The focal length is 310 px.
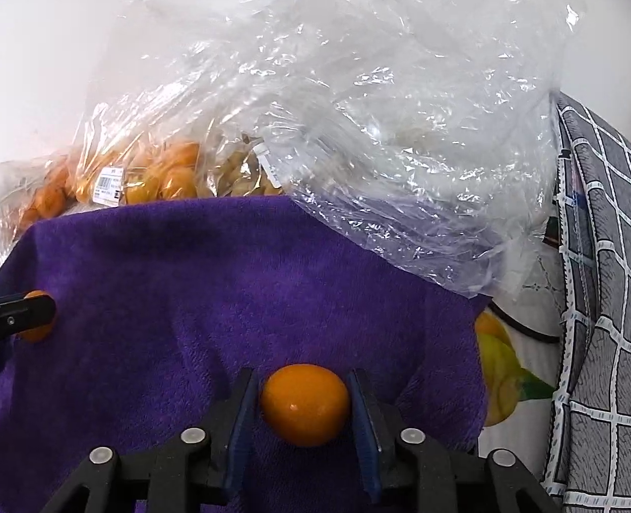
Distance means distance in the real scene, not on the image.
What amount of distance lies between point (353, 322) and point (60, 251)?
0.778 ft

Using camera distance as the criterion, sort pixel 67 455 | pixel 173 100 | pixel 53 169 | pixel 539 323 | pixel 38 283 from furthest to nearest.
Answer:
pixel 53 169 → pixel 173 100 → pixel 38 283 → pixel 539 323 → pixel 67 455

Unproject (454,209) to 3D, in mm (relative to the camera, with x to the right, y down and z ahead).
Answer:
(69, -25, 144)

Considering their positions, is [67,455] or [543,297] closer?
[67,455]

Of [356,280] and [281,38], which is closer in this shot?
[356,280]

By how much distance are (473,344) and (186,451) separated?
4.03 inches

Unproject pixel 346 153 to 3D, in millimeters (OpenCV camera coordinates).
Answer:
(18, -60, 173)

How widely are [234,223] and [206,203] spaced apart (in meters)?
0.022

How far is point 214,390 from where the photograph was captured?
12.4cm

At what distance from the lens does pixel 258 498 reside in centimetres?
9.2

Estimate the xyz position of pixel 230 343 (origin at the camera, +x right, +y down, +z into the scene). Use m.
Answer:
(-0.042, 0.042, 0.143)

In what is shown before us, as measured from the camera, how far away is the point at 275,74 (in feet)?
0.649

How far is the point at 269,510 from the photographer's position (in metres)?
0.088

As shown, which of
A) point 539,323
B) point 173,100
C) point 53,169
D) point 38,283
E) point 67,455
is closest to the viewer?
point 67,455

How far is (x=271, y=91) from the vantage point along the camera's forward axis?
199mm

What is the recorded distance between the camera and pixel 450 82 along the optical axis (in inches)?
5.34

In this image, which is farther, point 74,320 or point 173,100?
point 173,100

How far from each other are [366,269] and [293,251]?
1.66 inches

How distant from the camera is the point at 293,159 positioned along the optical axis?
0.181 m

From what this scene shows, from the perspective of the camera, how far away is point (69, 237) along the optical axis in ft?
0.630

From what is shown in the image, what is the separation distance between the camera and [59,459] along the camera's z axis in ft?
0.308

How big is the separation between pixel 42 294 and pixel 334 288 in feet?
0.602

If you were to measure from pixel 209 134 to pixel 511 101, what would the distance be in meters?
0.227
